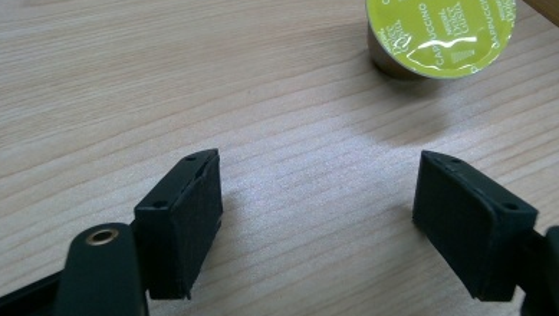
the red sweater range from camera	Not in this picture.
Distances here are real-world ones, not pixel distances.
straight-line distance pixel (213,247) to pixel (381,86)	0.095 m.
line length pixel (372,233) to the lime-green capsule at (439,25)	0.076 m.
